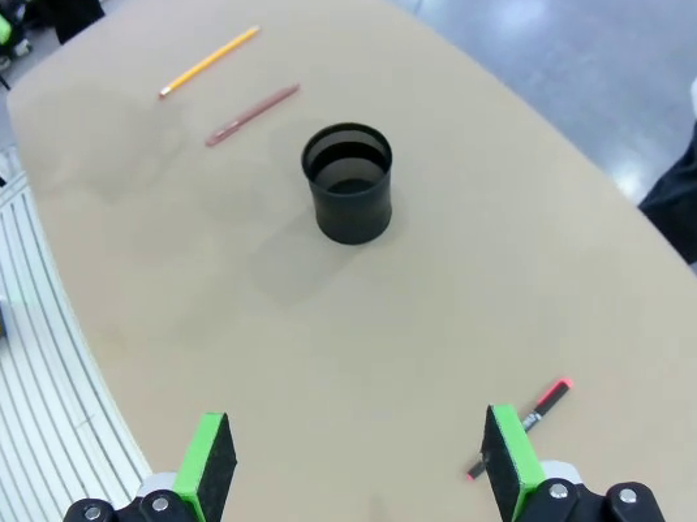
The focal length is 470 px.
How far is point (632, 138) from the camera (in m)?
1.639
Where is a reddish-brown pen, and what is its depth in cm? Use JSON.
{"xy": [274, 99], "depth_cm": 57.1}
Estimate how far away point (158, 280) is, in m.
0.497
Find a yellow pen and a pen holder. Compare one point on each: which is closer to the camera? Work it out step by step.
Yellow pen: pixel (250, 33), depth: about 62.7 cm
Pen holder: pixel (345, 160), depth: about 47.7 cm
Compare the depths: 47.7 < 62.7
Closer: pen holder
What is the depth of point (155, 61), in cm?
63.0
